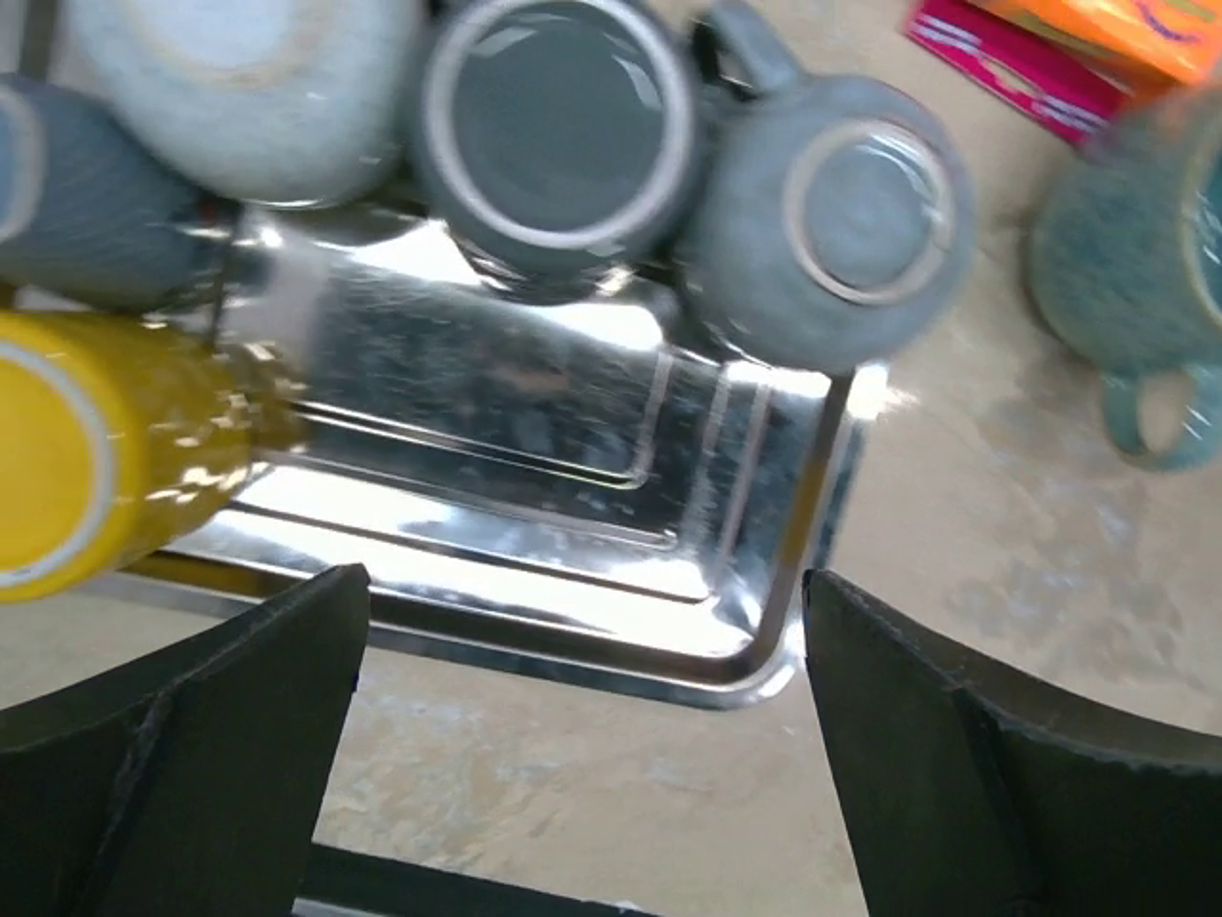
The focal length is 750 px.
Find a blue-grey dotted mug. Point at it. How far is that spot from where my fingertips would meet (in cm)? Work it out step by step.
Where the fingertips would meet: at (582, 587), depth ≈ 14.8 cm
Blue-grey dotted mug: at (1127, 234), depth ≈ 25.5 cm
Ahead = object depth - fingertip depth = 25.5 - 14.8 = 10.7 cm
Right of the fingertips ≈ 18.3 cm
Down from the fingertips ≈ -10.4 cm
Straight-line distance = sqrt(ahead^2 + right^2 + down^2) = sqrt(10.7^2 + 18.3^2 + (-10.4)^2) = 23.6 cm
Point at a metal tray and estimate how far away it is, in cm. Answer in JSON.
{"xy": [579, 497], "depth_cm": 31.2}
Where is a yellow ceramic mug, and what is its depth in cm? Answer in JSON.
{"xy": [125, 421], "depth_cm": 20.7}
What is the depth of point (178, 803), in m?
0.084
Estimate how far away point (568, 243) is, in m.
0.211
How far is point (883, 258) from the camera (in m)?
0.224
